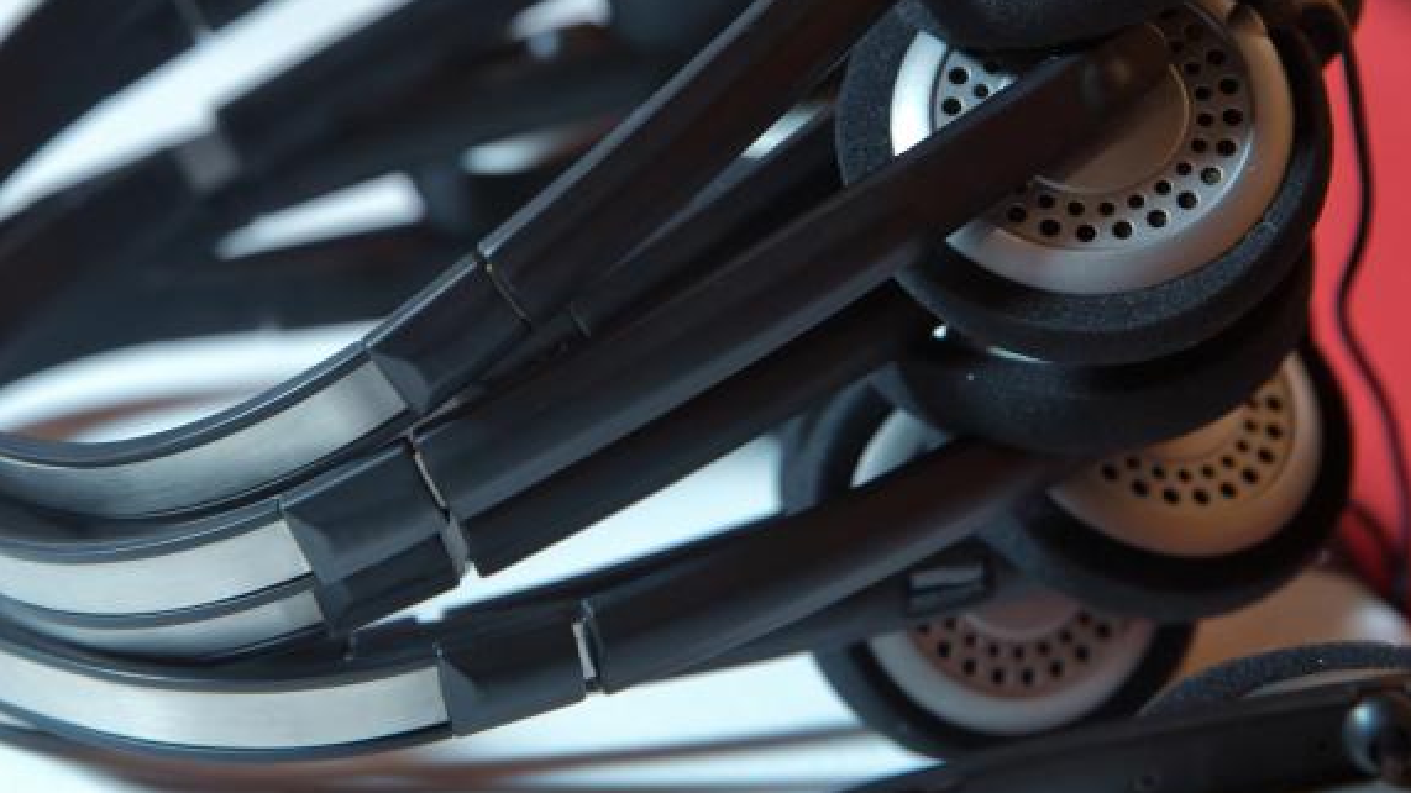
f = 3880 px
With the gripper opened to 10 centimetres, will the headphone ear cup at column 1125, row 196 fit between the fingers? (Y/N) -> Y.
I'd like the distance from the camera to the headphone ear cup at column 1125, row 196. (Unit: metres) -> It's roughly 0.398 metres from the lens.
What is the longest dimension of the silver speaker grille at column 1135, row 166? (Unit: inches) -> 1.6 inches.
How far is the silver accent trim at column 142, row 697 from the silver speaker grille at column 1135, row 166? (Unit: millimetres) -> Roughly 123 millimetres.
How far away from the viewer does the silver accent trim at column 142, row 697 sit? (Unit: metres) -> The camera is 0.426 metres from the silver accent trim at column 142, row 697.
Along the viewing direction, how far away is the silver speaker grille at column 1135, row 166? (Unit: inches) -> Its depth is about 15.7 inches.
